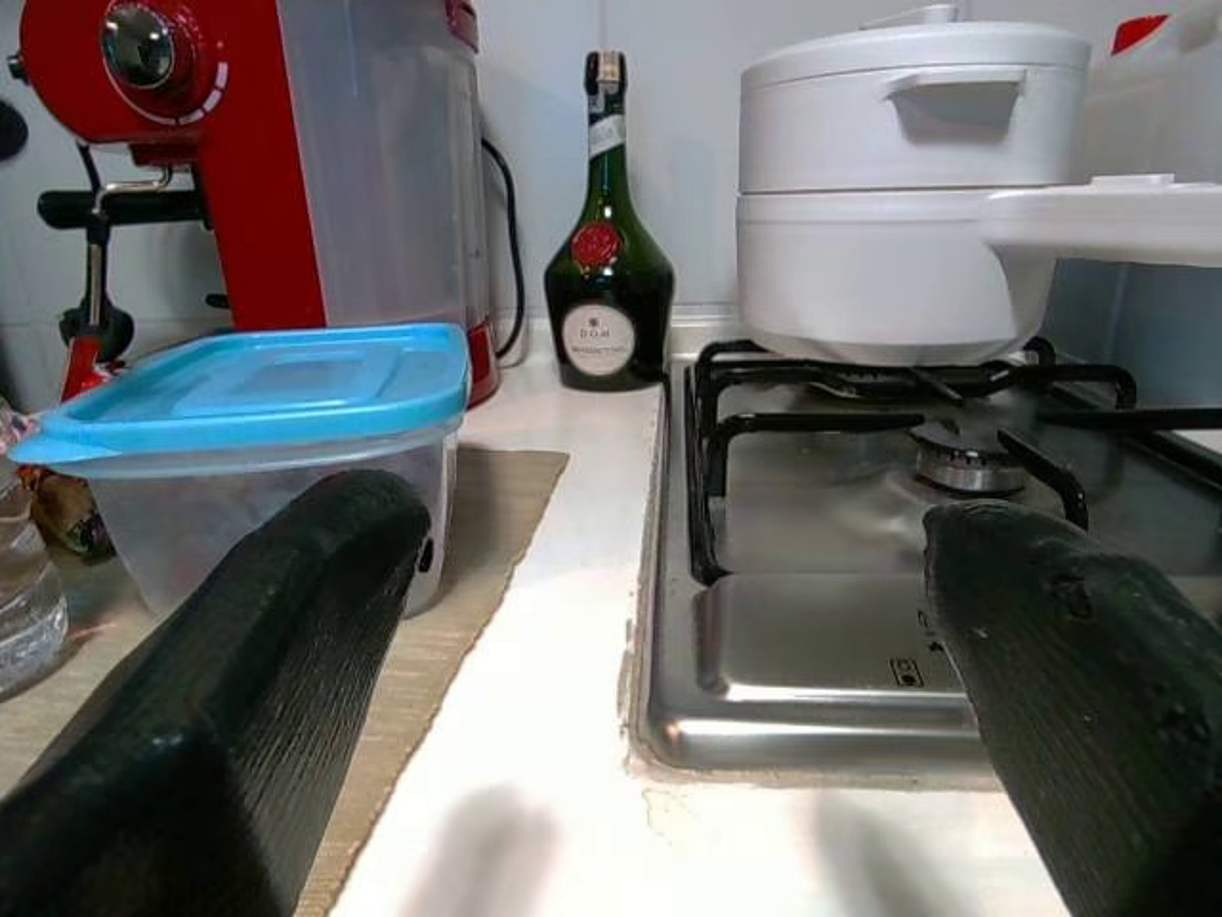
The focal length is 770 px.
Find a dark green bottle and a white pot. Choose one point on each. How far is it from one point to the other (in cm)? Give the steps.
Dark green bottle: at (608, 281), depth ≈ 54.9 cm
White pot: at (957, 104), depth ≈ 37.7 cm
Difference in the image plane ≈ 18.0 cm
Depth difference = 54.9 − 37.7 = 17.2 cm
Total distance = √(difference in the image plane² + depth difference²) = √(18.0² + 17.2²) = 24.9 cm
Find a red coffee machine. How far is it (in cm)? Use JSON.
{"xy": [319, 123], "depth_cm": 44.3}
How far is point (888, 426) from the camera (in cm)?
33.7
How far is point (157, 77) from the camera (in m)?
0.42
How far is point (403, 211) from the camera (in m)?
0.48
